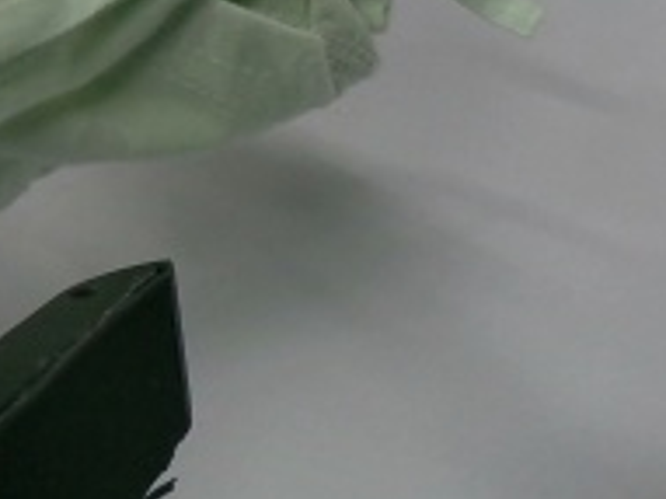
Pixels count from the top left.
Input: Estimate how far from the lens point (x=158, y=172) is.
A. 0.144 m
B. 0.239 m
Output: B
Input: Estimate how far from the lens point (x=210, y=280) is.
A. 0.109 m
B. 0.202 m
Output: B
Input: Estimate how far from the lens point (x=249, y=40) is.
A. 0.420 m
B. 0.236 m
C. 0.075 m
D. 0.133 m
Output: D
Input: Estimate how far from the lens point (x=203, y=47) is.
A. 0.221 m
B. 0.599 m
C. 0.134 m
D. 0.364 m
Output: C
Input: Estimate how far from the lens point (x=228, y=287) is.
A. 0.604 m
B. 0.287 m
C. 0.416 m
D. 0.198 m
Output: D
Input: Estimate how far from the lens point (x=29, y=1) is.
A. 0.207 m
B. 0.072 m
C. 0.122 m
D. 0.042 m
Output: C
